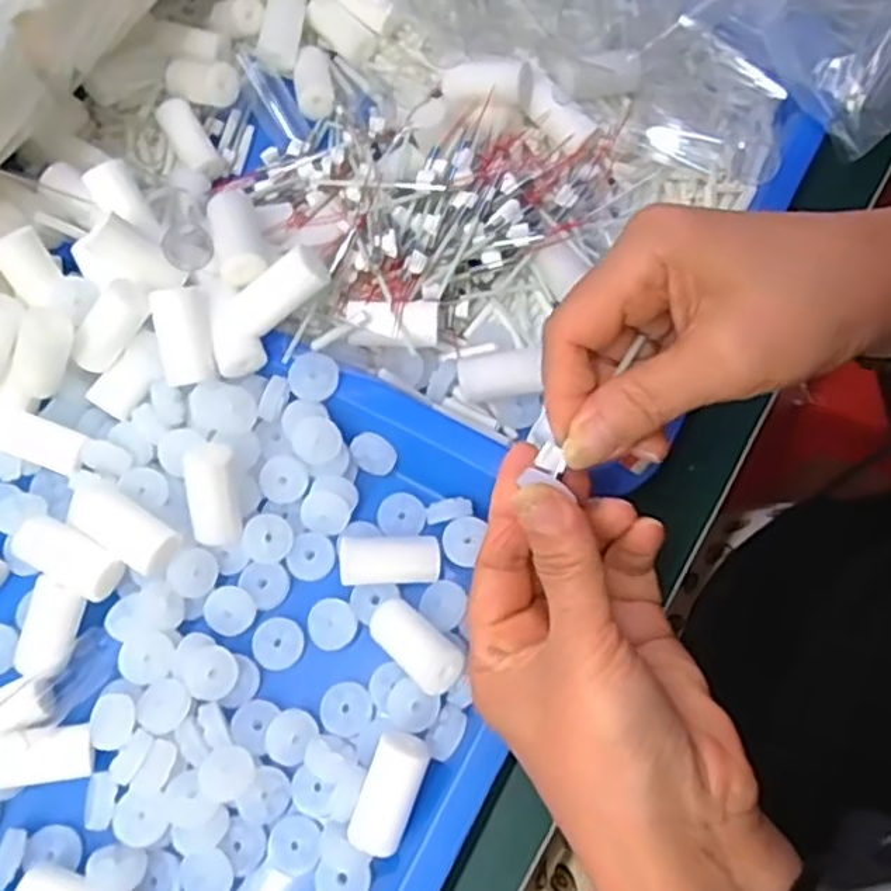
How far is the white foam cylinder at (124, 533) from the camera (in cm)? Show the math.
Edges: (74, 487), (172, 558)
Physical size ≈ 4.9 cm
Size in the image = √((172 − 74)² + (558 − 487)²) = 121 px
Focal length ≈ 780 px
Distance from the camera = focal length × physical size ÷ size in the image = 780 × 4.9 ÷ 121 = 31.6 cm
